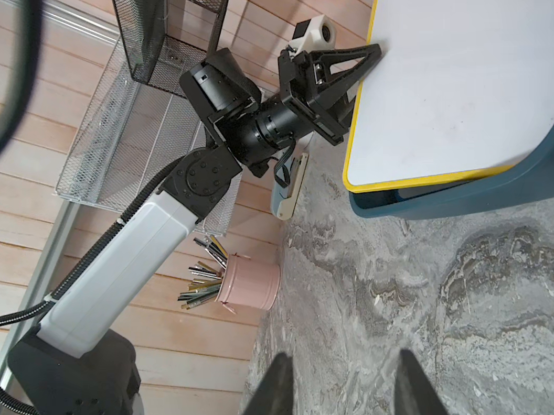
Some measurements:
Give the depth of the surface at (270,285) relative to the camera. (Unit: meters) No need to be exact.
Relative to the camera, the surface at (270,285) sits at a depth of 0.79 m.

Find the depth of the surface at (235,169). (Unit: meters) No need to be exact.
Relative to the camera, the surface at (235,169) sits at a depth of 0.40 m.

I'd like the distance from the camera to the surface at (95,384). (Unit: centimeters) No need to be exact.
Along the camera's viewing axis, the surface at (95,384) is 41 cm out.

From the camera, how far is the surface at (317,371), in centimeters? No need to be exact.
The camera is separated from the surface at (317,371) by 52 cm.

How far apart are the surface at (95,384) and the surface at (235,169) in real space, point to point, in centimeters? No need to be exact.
A string stretched from the surface at (95,384) to the surface at (235,169) would measure 24 cm.

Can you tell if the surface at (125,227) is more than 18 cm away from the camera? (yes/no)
yes

